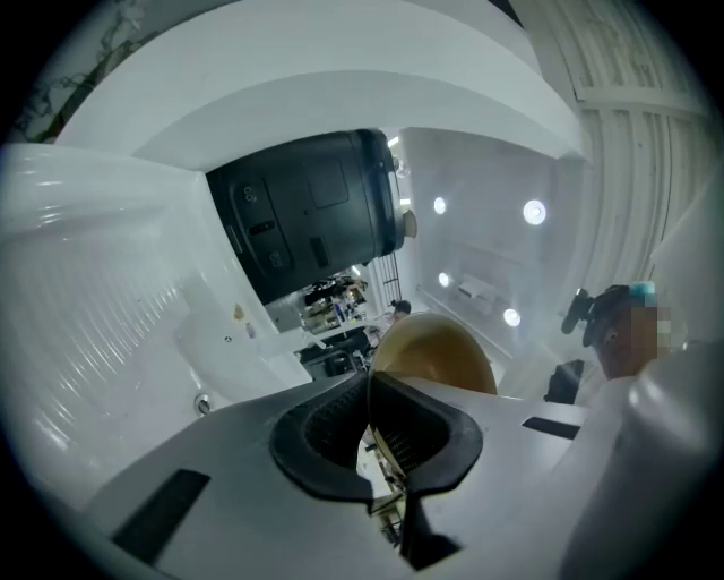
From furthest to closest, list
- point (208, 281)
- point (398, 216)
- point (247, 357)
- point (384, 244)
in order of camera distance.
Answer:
point (384, 244) → point (398, 216) → point (247, 357) → point (208, 281)

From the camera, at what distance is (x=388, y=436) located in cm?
8.5

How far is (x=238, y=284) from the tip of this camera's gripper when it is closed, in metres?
0.406

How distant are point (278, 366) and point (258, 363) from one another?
0.255ft

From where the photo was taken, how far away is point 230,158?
0.878 ft

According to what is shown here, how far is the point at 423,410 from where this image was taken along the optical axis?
0.065m

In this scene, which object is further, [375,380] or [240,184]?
[240,184]

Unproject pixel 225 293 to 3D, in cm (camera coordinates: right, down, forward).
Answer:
(-30.7, 1.1, 31.3)

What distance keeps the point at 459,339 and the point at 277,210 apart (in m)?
0.594

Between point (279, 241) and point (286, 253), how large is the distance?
0.046 metres

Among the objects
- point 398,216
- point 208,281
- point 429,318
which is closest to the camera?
point 429,318

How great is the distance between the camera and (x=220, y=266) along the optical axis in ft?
1.001

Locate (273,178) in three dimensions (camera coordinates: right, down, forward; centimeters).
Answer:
(-29.7, -35.1, 45.1)

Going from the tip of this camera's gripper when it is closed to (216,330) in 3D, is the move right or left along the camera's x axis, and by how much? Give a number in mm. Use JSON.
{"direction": "left", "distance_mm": 328}

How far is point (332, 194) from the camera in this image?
20.88 inches

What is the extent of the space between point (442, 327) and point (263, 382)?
1.564ft

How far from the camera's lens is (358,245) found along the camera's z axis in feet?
2.118

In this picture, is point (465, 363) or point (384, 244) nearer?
point (465, 363)

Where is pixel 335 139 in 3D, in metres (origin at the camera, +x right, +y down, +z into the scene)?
(-0.108, -0.509, 0.474)

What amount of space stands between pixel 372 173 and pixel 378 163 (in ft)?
0.141

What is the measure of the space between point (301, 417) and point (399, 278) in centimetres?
652.8

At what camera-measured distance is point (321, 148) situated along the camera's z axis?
467 millimetres

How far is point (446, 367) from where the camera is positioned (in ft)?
0.458

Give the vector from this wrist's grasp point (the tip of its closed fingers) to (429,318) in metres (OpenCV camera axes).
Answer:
(0.042, -0.030, 0.022)

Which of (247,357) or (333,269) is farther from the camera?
(333,269)

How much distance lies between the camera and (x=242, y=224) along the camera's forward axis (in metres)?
0.468

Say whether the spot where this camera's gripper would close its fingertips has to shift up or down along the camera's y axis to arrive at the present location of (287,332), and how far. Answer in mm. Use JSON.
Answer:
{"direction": "down", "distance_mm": 58}
